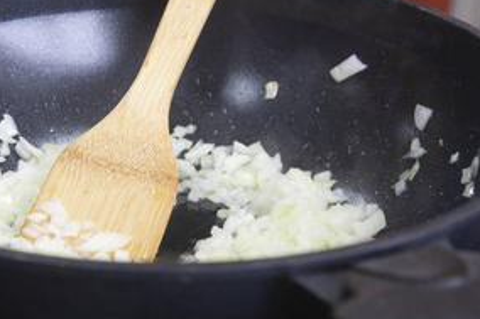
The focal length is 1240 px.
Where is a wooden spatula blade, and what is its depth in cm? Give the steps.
Location: (117, 184)
Edges: (65, 151), (168, 218)
Apparent span = sqrt((168 - 65)^2 + (218 - 151)^2) = 123 px
True span: about 4.8 cm
Depth = focal length * true span / apparent span = 1240 * 4.8 / 123 = 48.4 cm
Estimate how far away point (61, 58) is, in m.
0.528
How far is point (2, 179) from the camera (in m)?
0.514
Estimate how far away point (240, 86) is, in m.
0.538
